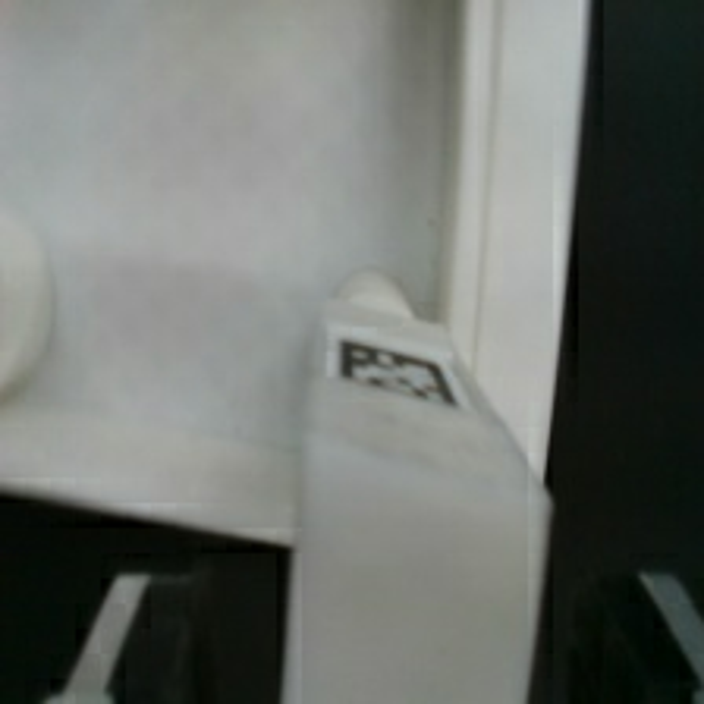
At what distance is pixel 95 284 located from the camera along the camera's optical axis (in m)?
0.155

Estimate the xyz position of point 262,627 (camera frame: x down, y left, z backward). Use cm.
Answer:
(5.3, 3.2, -16.8)

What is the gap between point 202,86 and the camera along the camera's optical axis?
14.8cm

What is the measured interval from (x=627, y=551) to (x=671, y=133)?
0.076 metres

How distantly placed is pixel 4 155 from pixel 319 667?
140 millimetres

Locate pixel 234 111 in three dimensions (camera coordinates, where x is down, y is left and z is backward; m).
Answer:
(-0.039, 0.037, -0.148)

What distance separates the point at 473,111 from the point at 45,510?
0.151m

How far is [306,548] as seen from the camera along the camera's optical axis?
7.1 centimetres

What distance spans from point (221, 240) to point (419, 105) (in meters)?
0.064

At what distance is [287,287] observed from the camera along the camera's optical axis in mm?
154

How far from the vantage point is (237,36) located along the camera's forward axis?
146 mm

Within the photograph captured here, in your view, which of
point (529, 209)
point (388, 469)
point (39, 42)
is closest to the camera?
point (388, 469)

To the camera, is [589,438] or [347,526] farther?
[589,438]

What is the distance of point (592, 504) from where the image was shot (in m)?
0.162

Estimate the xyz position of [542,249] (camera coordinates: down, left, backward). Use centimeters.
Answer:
(-1.4, -4.7, -12.6)

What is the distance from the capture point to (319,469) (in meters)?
0.070

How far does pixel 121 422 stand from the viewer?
0.157m

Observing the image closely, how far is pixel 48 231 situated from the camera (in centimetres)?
15.2

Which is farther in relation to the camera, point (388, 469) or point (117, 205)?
point (117, 205)

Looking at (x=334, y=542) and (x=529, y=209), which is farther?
(x=529, y=209)

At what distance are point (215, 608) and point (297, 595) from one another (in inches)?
4.20

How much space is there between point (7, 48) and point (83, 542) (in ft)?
0.292

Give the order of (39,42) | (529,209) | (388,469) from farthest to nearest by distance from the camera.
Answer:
(39,42), (529,209), (388,469)
